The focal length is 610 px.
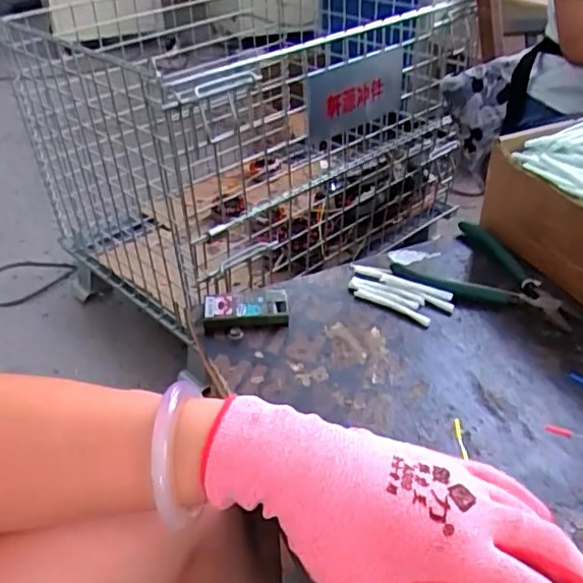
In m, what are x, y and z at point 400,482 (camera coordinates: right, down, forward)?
(0.047, 0.082, 0.261)

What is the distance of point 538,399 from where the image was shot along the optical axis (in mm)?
423

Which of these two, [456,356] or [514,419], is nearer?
[514,419]

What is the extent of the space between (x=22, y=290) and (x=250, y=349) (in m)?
1.26

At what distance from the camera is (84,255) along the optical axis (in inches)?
55.66

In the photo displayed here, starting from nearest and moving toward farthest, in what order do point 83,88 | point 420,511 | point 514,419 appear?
point 420,511 → point 514,419 → point 83,88

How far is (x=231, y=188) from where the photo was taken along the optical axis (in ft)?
5.26

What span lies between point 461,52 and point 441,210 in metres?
0.40

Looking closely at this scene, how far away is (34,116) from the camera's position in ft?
4.24

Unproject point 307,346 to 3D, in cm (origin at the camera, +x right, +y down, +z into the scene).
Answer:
(1.2, 4.2, 46.7)

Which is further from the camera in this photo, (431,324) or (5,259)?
(5,259)

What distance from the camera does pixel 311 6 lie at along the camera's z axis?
1.72 m

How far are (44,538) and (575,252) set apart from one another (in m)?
0.43

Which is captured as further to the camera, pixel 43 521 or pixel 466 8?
pixel 466 8

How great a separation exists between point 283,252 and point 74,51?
55.7 centimetres

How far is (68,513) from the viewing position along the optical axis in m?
0.29

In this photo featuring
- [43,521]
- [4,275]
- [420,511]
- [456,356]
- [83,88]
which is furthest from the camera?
[4,275]

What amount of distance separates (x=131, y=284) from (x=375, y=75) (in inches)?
25.13

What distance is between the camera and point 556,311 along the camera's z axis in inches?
19.05

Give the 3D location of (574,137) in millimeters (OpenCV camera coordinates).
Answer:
(252, -137, 546)

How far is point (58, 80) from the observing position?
1192 mm

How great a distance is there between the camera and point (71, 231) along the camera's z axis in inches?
57.31

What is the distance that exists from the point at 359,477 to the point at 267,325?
0.23 metres
